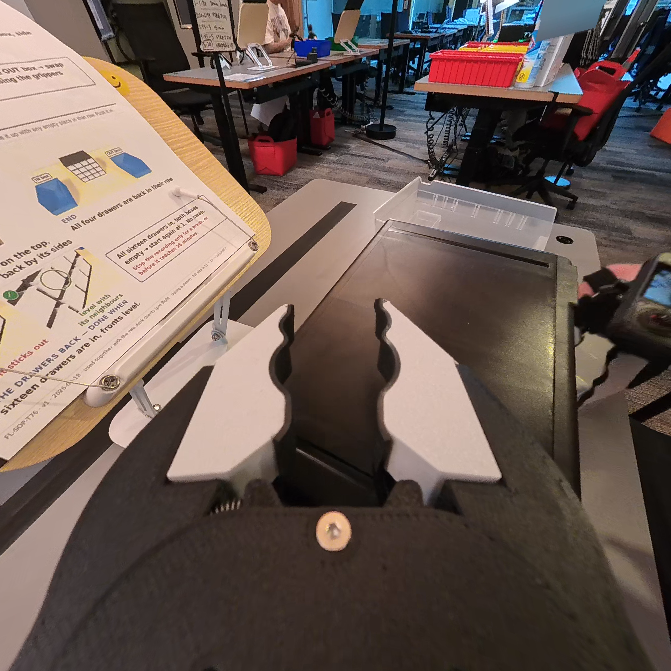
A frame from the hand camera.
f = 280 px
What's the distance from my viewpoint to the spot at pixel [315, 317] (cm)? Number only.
19.0
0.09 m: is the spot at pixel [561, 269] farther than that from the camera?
Yep.
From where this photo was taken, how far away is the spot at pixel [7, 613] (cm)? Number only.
24.9
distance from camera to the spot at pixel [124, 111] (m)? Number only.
0.276
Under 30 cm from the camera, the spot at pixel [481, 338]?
Yep.
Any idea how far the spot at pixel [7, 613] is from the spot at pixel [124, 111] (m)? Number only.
0.475
